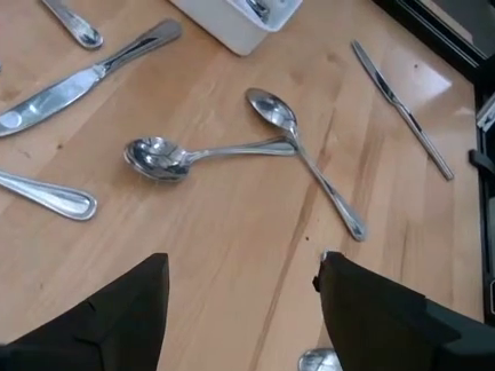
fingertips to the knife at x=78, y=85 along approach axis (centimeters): 20.0
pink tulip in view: No
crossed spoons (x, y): x=262, y=149
